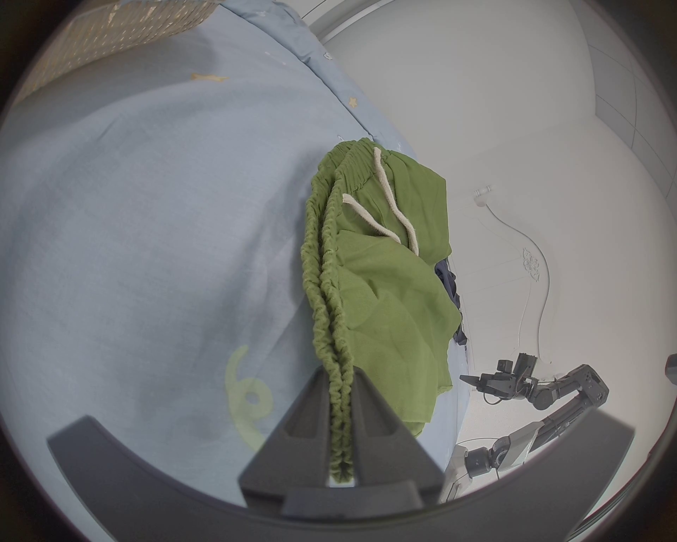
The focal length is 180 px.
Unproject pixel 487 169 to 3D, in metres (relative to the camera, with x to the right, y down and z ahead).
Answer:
(1.335, -0.915, 1.211)

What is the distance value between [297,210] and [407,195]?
0.356 ft

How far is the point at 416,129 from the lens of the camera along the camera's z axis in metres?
1.269

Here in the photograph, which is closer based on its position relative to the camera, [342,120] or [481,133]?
[342,120]

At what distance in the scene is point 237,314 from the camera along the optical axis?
0.078m

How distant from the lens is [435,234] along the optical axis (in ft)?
0.717

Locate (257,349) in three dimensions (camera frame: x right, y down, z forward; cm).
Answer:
(-4.0, 3.8, 8.1)

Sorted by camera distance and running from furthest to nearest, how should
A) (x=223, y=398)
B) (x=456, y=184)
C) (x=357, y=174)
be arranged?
1. (x=456, y=184)
2. (x=357, y=174)
3. (x=223, y=398)

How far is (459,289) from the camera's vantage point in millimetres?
1089

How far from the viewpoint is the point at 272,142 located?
130 mm

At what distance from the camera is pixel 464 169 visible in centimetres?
139.5

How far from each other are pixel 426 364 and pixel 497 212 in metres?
1.513

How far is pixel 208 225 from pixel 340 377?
9.5cm

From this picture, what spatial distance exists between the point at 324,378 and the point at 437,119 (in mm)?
1920

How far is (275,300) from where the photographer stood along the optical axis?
0.320 ft

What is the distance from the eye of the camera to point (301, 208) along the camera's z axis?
13.7cm

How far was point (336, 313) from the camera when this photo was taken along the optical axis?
9.0cm

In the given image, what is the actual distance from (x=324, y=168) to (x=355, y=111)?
49.6 centimetres

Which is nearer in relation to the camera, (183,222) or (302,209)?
(183,222)

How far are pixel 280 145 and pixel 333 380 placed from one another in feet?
0.586

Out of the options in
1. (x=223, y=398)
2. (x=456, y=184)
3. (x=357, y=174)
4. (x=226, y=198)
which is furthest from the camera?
(x=456, y=184)

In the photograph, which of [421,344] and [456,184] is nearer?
[421,344]

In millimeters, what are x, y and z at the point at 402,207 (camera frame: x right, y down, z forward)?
(63, -63, 167)
